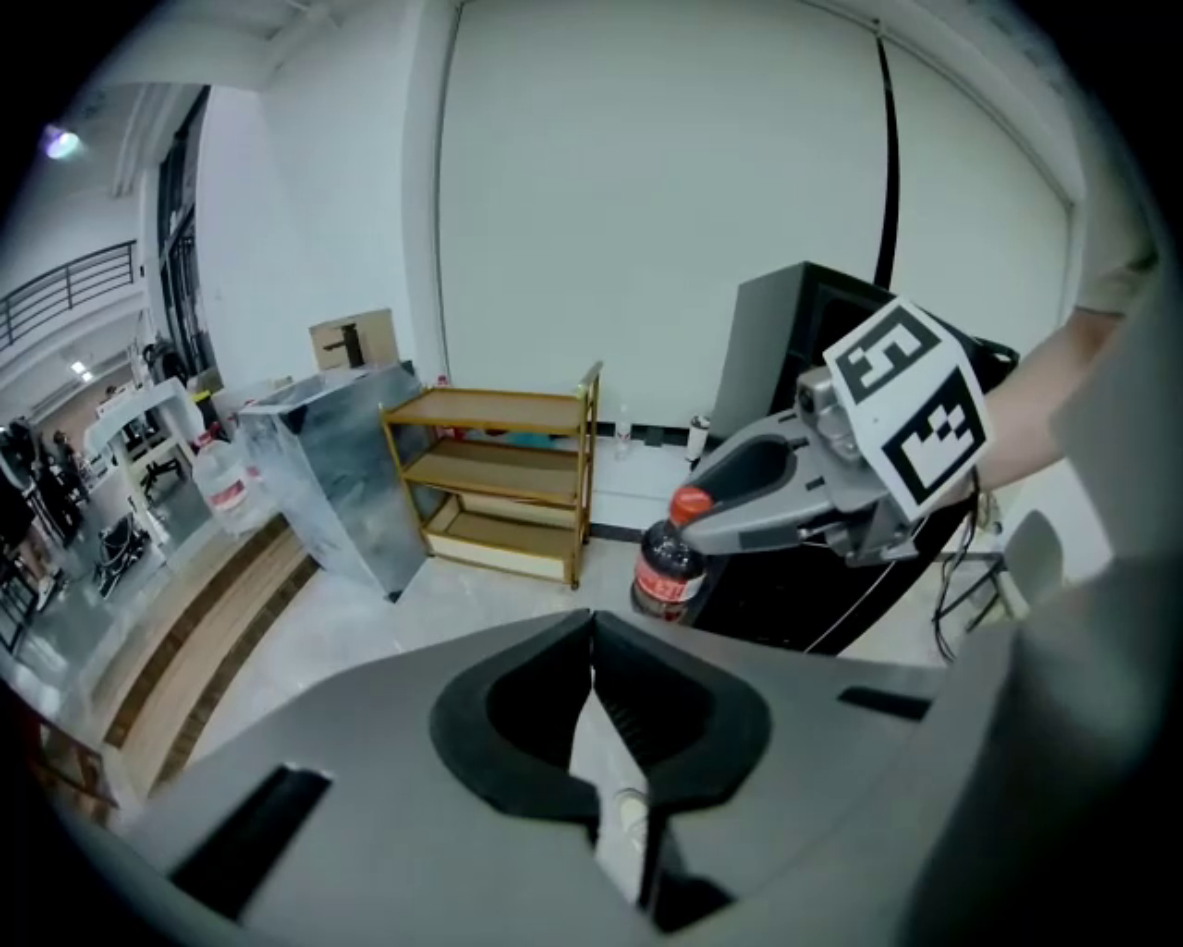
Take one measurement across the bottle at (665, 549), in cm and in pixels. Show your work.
Real size ≈ 4.9 cm
Edge pixels: (641, 544), (704, 559)
Apparent size = √((704 - 641)² + (559 - 544)²) = 65 px
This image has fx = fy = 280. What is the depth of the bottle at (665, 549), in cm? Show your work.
Distance = focal length · real size / apparent size = 280 · 4.9 / 65 = 21.1 cm
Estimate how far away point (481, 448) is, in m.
1.125
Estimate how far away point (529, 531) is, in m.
1.303
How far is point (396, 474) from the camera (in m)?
0.944
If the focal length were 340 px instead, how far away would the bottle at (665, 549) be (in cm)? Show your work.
Distance = focal length · real size / apparent size = 340 · 4.9 / 65 = 25.6 cm
